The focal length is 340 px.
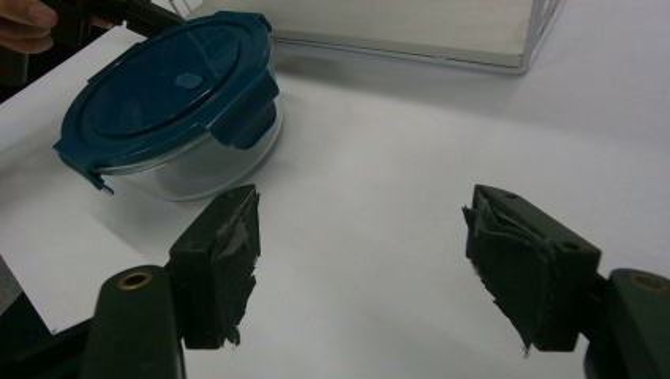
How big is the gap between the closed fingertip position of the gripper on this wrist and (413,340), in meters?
0.082

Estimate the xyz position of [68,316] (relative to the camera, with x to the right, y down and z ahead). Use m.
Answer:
(-0.168, 0.081, 0.215)

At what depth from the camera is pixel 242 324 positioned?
0.183 m

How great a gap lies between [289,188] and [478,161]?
0.391ft

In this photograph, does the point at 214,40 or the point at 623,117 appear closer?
the point at 623,117

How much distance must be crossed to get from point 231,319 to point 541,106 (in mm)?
222

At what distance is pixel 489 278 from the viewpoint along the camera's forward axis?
0.294ft

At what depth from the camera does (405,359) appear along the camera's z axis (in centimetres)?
15.4

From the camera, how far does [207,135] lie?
0.607ft

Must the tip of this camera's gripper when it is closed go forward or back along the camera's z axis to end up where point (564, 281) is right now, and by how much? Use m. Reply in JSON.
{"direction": "back", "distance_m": 0.045}

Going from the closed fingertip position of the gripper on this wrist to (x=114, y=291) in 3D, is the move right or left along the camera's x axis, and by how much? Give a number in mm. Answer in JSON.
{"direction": "left", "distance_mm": 50}

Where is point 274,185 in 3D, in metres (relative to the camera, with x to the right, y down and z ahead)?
(-0.041, -0.002, 0.236)

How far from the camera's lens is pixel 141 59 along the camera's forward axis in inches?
9.69

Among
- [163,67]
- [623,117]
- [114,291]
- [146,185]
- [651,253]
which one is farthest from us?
[146,185]

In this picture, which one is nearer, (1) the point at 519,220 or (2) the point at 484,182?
(1) the point at 519,220

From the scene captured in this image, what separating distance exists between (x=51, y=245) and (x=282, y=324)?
0.205 m

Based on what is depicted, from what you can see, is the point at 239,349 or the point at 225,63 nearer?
the point at 239,349

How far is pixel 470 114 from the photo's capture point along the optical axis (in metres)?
0.226

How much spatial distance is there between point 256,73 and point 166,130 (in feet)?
0.193

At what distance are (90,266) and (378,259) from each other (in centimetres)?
20.0

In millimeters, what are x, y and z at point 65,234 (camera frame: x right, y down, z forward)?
(-206, 35, 261)

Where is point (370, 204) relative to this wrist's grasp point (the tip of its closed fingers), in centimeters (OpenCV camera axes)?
(1.3, 0.3, 9.5)

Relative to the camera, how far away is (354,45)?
0.963 ft

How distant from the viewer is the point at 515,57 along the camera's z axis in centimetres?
22.7

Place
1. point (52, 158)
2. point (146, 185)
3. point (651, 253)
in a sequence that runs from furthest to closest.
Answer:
point (52, 158)
point (146, 185)
point (651, 253)

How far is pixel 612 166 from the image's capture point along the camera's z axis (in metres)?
0.180

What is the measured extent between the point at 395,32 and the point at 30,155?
0.371m
